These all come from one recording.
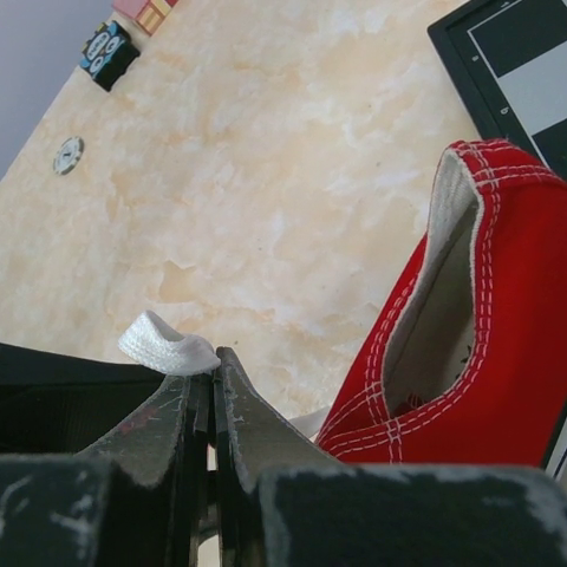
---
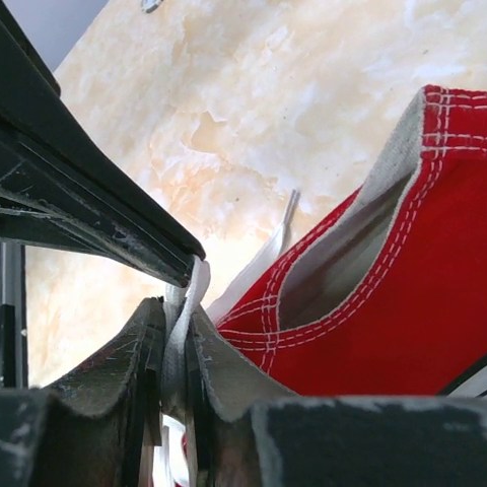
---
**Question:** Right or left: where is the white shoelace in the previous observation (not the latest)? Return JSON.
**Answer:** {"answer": "left"}

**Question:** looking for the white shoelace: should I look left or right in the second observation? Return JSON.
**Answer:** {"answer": "left"}

